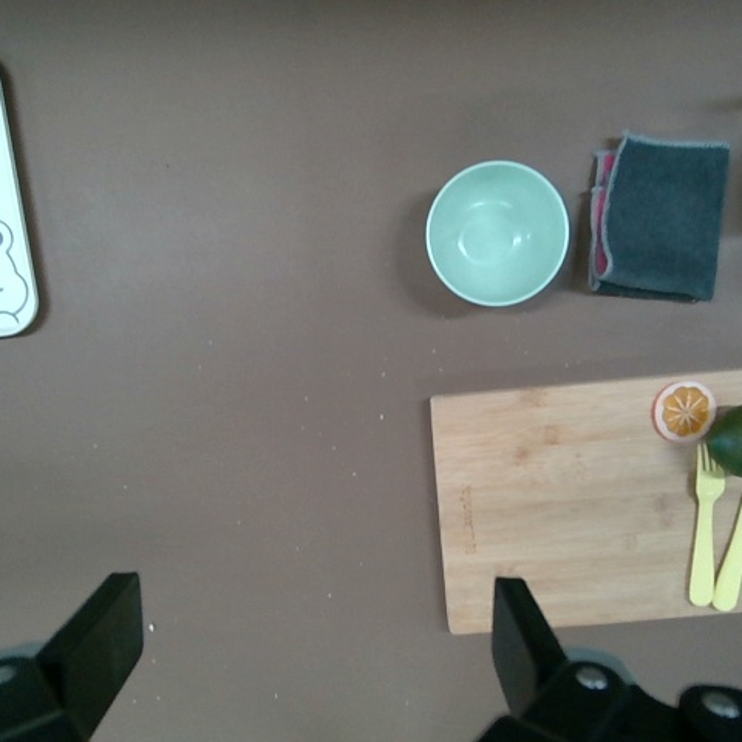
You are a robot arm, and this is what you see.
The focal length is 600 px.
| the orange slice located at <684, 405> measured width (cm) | 5.7 |
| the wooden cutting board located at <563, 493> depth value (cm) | 56.9 |
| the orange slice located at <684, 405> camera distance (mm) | 551 |
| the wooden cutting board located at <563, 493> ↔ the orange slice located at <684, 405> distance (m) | 0.137 |
